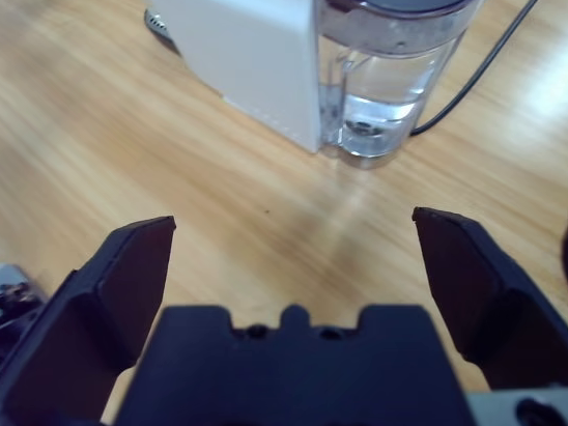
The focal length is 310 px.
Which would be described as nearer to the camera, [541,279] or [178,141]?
[541,279]

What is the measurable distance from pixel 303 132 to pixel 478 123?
6.80 inches

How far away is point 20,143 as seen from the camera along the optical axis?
370mm

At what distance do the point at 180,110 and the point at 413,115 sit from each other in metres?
0.245

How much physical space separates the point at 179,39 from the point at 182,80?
0.064 meters

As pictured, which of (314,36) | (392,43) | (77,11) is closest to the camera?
(392,43)

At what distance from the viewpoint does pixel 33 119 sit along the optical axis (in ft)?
1.241

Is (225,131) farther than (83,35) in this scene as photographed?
No

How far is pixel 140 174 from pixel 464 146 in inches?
12.95

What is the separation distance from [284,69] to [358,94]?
0.178ft

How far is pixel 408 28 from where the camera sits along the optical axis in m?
0.148

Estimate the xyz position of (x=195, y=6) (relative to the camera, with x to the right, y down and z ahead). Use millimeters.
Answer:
(-64, -149, 234)

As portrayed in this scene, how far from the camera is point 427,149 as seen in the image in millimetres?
299

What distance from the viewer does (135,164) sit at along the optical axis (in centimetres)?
33.9

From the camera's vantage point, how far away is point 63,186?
0.344 m

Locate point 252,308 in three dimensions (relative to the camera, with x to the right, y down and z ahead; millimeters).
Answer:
(-29, 87, 276)

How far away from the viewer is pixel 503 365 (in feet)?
0.238

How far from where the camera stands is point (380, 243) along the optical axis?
0.278 meters

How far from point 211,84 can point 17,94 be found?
0.855 feet

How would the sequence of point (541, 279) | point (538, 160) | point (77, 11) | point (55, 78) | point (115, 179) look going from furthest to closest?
point (77, 11)
point (55, 78)
point (115, 179)
point (538, 160)
point (541, 279)

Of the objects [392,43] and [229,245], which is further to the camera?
[229,245]

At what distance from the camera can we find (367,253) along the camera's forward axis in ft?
0.908

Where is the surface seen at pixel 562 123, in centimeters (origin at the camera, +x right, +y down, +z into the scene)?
(26.6, -8.6, 28.7)
